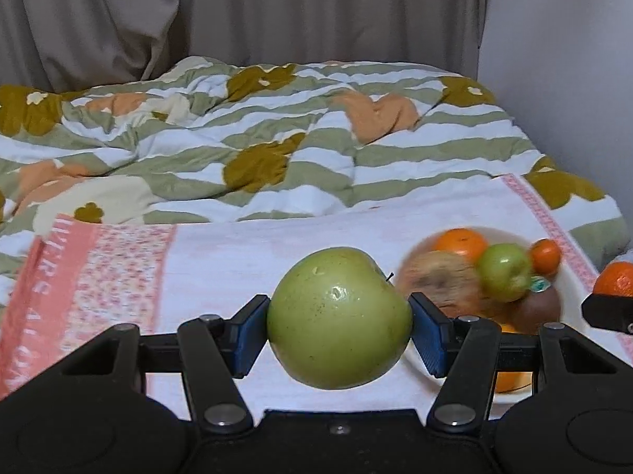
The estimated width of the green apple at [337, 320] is 1.9 inches.
